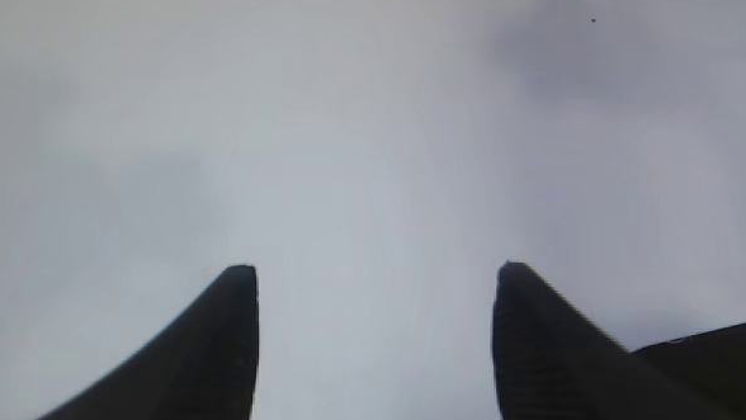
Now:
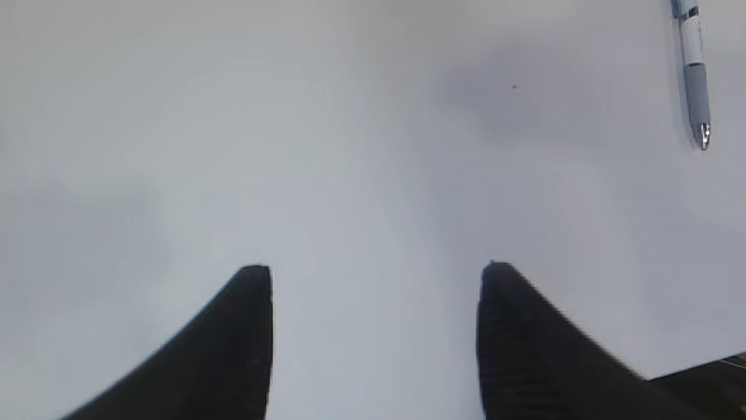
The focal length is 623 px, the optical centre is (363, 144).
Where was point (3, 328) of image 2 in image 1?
[83, 261]
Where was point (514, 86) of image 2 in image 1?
[594, 21]
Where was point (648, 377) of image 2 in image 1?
[733, 326]
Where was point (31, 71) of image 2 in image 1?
[100, 12]
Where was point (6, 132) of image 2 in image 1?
[80, 73]
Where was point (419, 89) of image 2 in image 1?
[491, 25]
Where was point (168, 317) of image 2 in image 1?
[238, 254]
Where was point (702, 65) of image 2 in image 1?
out of view
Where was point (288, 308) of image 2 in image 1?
[356, 248]
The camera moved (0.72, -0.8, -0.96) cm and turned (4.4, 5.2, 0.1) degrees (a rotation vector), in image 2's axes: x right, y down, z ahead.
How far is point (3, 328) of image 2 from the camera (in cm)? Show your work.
In image 1: (83, 261)
Lens distortion: small
Without the rotation = (83, 261) rotated by (-4.4, -5.2, -0.1) degrees = (6, 319)
Shift in y = 319 − 328 = -9 px, too small to triangulate
Estimated depth ≈ 38.7 cm
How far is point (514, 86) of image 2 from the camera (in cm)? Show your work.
In image 1: (594, 21)
Lens distortion: small
Without the rotation = (594, 21) rotated by (-4.4, -5.2, -0.1) degrees = (529, 73)
Shift in x = 529 − 514 = 15 px
Pixels from centre = 529 − 363 = 166 px
Depth = (focal length × move right − pixels from centre × move ahead) ÷ shift = (623 × 0.72 − 166 × (-0.96)) ÷ 15 = (448.56 − (-159.36)) ÷ 15 = 607.92 ÷ 15 = 40.5 cm
